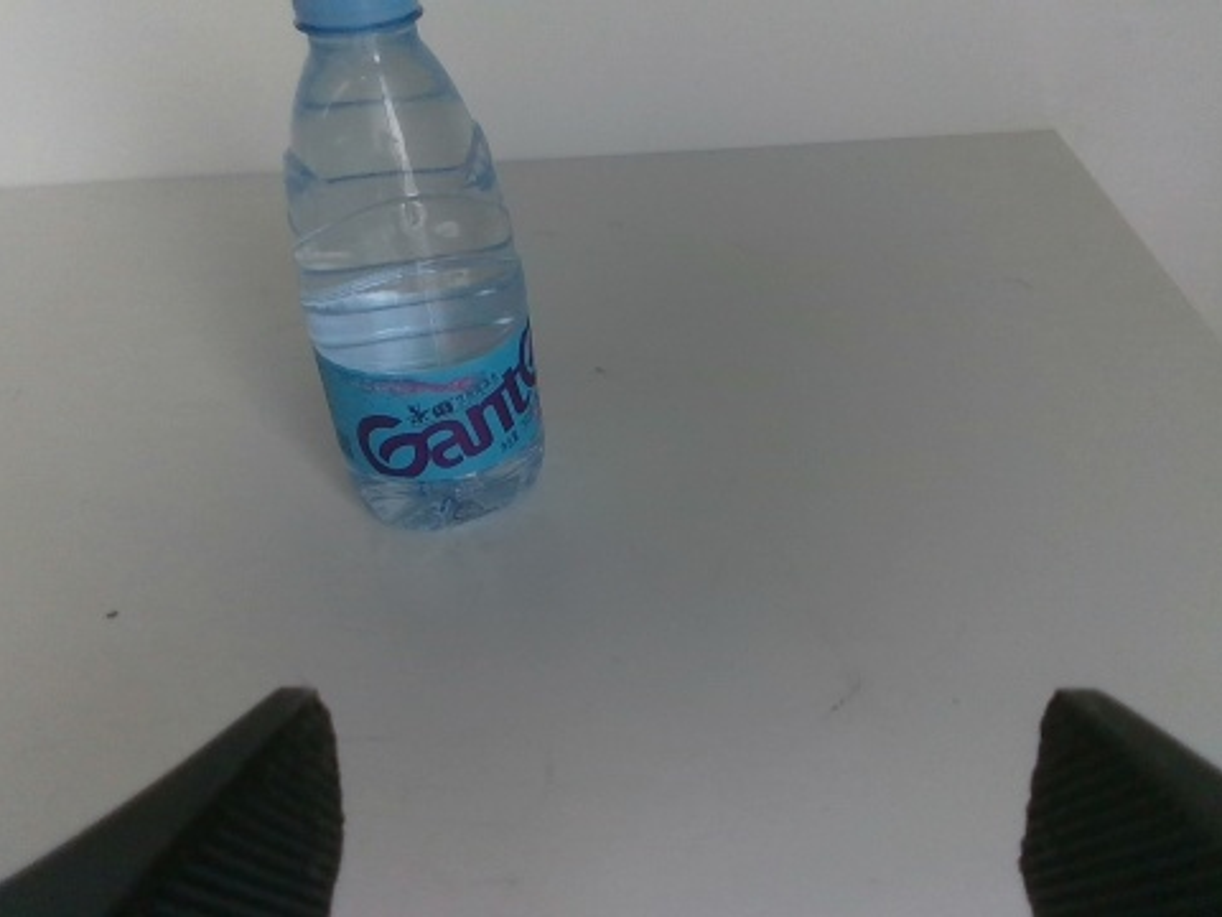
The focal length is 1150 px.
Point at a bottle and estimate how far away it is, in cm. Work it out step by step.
Position in the image: (403, 227)
Opposite edges: (299, 274), (514, 243)
Apparent span = sqrt((514 - 299)**2 + (274 - 243)**2) = 217 px
Real span ~ 6.1 cm
Distance from the camera = focal length * real span / apparent span = 1150 * 6.1 / 217 = 32.3 cm
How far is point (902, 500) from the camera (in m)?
0.36
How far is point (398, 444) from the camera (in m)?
0.33
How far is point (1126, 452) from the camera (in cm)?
37.8
